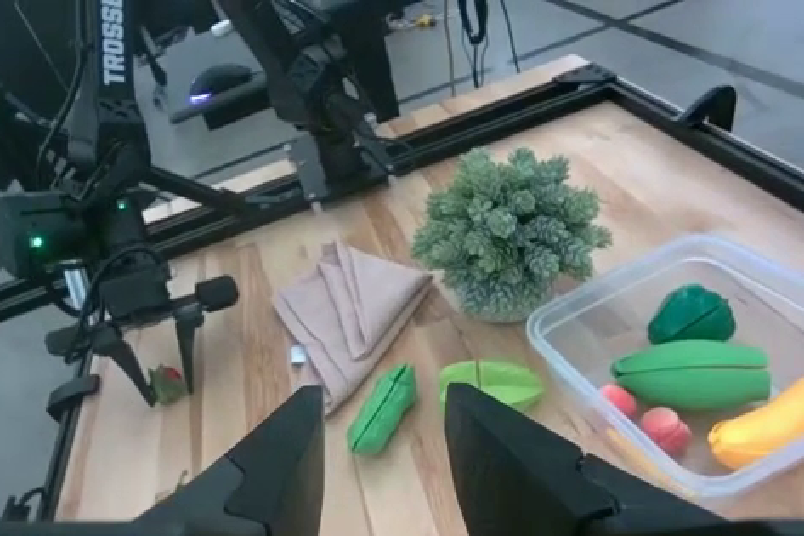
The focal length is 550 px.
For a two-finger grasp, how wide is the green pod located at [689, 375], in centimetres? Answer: 4.7 centimetres wide.
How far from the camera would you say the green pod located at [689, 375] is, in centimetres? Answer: Looks like 36.4 centimetres.
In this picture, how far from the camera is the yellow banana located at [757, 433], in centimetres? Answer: 32.8 centimetres.
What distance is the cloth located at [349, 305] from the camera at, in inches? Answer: 21.6 inches or so.
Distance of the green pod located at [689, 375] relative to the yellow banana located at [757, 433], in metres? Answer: It's about 0.050 metres.
